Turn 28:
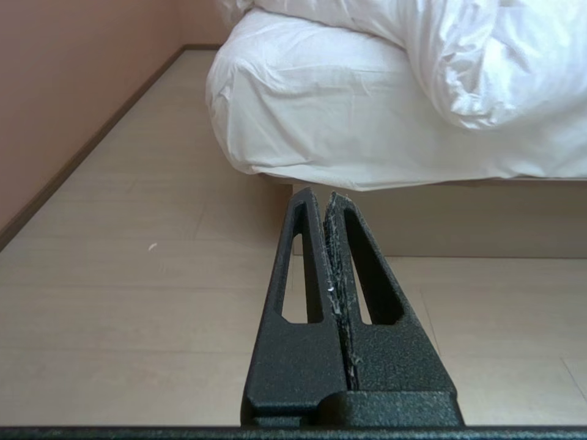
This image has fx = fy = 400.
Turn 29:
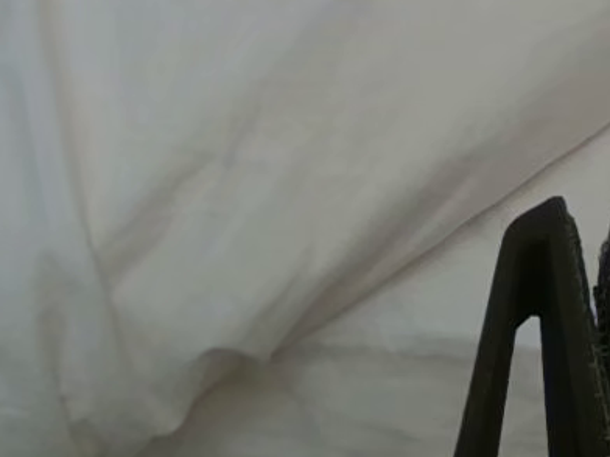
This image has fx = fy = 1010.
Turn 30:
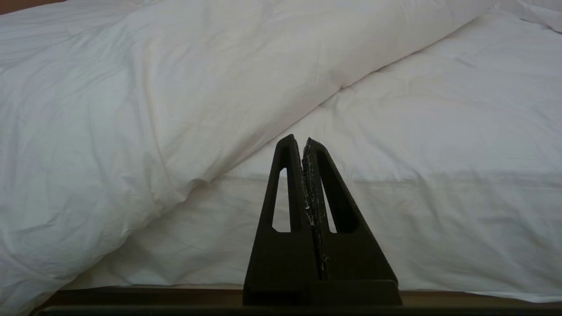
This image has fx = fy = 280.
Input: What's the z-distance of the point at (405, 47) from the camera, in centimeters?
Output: About 54.3 centimeters.
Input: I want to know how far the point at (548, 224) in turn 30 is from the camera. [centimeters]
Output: I'd estimate 35.5 centimeters.
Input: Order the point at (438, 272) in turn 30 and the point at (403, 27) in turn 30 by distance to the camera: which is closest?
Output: That would be the point at (438, 272) in turn 30.
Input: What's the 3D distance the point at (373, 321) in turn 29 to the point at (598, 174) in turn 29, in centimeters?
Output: It's about 10.3 centimeters.
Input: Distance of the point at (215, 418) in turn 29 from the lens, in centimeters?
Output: Roughly 38.3 centimeters from the viewpoint.
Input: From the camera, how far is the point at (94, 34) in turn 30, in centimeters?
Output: Approximately 41.8 centimeters.
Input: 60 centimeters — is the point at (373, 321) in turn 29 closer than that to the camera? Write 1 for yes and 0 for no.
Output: 1
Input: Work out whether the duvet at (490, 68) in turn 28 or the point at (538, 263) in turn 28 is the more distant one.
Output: The point at (538, 263) in turn 28, it's more distant.
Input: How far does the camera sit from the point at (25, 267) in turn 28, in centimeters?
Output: 109.5 centimeters, roughly.
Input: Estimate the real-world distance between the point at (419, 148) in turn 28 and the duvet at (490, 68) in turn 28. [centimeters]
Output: Roughly 24.1 centimeters in a straight line.
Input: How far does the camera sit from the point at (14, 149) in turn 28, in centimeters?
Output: I'd say 121.5 centimeters.
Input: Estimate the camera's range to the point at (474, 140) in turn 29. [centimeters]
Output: It's 34.5 centimeters away.
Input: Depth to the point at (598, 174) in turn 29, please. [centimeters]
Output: Around 37.2 centimeters.
